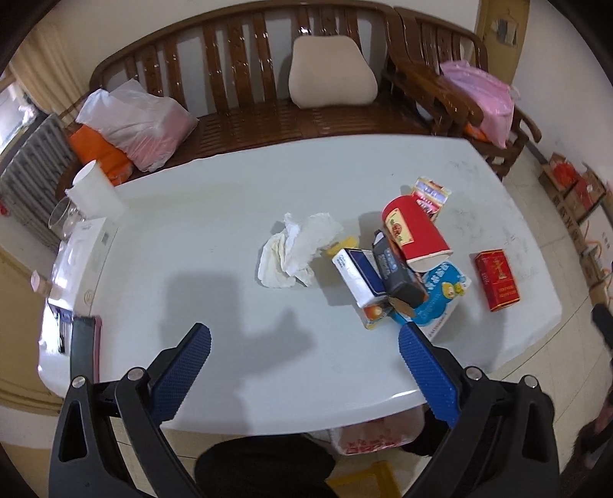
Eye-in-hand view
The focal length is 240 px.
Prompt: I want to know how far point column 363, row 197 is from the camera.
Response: about 14 inches

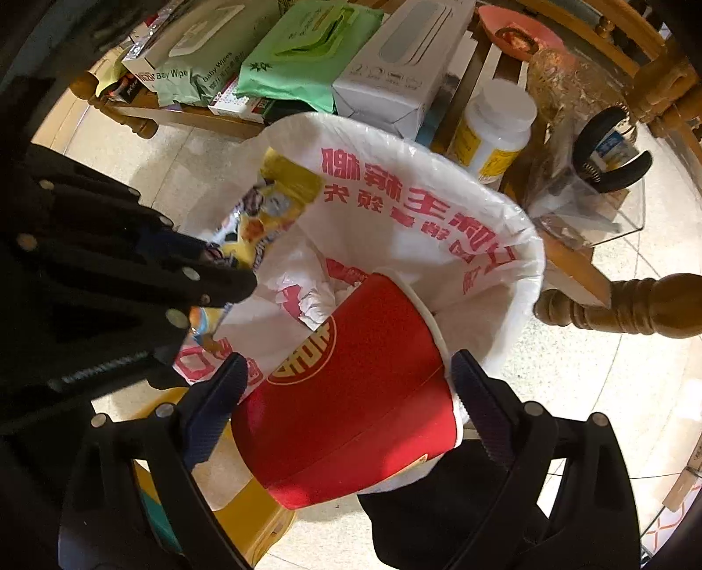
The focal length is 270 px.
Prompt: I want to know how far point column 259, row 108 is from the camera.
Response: about 8 inches

